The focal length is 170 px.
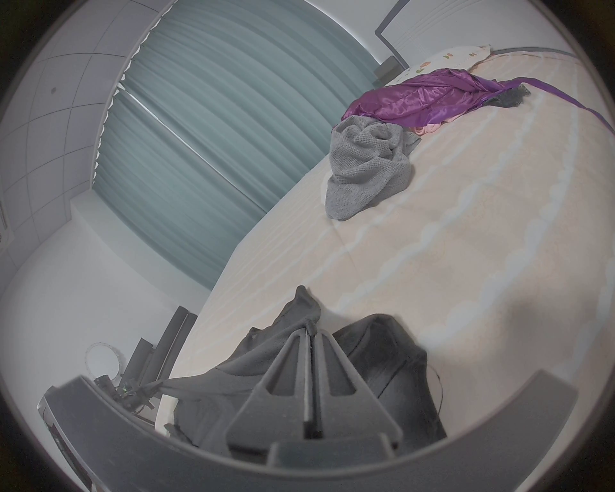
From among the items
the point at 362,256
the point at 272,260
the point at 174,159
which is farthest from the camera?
the point at 174,159

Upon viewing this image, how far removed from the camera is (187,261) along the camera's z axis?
74.32 inches

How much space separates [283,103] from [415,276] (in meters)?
1.437

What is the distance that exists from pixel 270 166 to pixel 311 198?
0.966 m

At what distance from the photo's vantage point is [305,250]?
0.322 metres

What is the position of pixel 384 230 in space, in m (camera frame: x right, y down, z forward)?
(0.096, -0.019, 0.193)

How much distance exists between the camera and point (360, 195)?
24.1 centimetres

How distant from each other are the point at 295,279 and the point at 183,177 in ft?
5.640

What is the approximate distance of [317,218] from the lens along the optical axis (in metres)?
0.376

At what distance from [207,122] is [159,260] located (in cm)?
187.5

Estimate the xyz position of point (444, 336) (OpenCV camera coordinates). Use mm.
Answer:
(92, 61, 83)

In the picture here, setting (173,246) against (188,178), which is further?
(173,246)

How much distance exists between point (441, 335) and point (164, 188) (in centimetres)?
212.7

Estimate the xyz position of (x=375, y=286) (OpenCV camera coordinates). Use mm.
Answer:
(68, 40, 154)

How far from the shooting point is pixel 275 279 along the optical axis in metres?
0.334

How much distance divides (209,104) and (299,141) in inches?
32.42

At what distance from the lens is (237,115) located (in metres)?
1.042

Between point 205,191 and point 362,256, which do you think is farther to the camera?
point 205,191

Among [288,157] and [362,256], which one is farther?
[288,157]

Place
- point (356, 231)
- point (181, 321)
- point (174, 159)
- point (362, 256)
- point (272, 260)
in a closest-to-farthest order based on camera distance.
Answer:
1. point (362, 256)
2. point (356, 231)
3. point (272, 260)
4. point (174, 159)
5. point (181, 321)

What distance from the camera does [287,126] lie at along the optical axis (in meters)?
1.114

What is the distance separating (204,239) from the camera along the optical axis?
1.696 m

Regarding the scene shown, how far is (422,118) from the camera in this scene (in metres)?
0.243
